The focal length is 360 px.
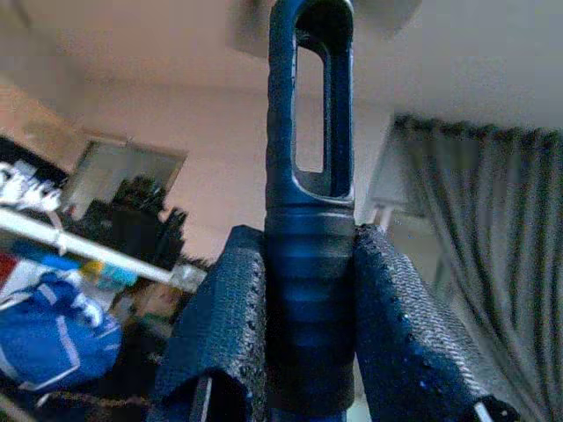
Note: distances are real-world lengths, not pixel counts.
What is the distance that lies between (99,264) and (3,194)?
1.069 feet

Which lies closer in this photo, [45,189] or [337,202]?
[337,202]

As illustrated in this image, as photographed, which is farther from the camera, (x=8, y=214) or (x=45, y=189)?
(x=45, y=189)

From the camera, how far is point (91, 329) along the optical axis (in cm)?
86.4

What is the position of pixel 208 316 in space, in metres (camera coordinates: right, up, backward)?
(-0.013, -0.019, -0.060)

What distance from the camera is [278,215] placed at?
0.083m

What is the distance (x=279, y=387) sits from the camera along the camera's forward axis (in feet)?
0.271

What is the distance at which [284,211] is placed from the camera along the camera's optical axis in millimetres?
82

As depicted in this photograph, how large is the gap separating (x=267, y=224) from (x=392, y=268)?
0.099ft

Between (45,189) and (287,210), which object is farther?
(45,189)

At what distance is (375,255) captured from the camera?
0.077 metres

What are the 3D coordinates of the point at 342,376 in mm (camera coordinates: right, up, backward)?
(14, -40, -83)

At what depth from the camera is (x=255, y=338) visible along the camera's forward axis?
5.9 centimetres

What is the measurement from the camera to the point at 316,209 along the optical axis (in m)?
0.081

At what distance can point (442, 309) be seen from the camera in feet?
0.202

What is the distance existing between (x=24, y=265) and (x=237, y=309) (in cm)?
104.9
